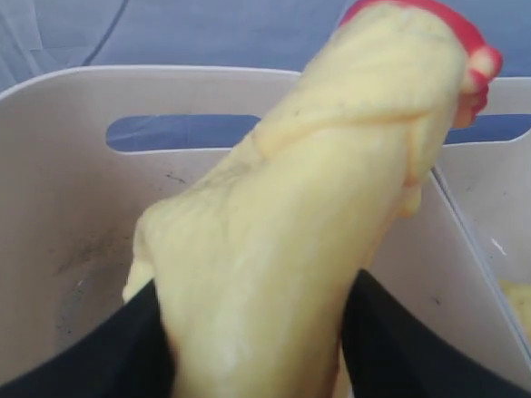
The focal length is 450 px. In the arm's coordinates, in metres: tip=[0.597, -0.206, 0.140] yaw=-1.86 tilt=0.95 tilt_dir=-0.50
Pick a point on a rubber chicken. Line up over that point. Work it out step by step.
Rubber chicken: at (252, 255)
Spot straight below the gripper: (266, 299)
Error right in the picture ≈ -0.015 m
Error up in the picture ≈ -0.006 m (measured parallel to the ground, though from here the point appears above the landing spot)
Picture right, in the arm's axes = (cos(yaw), sin(yaw)) = (cos(-1.86), sin(-1.86)) = (-0.285, -0.958)
Picture up, in the arm's axes = (-sin(yaw), cos(yaw)) = (0.958, -0.285)
Move = error right × picture right + error up × picture up = -0.015 × (-0.285, -0.958) + (-0.006) × (0.958, -0.285) = (-0.001, 0.016) m
Goal = tip + move = (0.597, -0.206) + (-0.001, 0.016) = (0.596, -0.190) m
Length of the move = √((-0.001)² + 0.016²) = 0.016 m
Lined up before moving (within 0.02 m)? 0.016 < 0.02, so yes
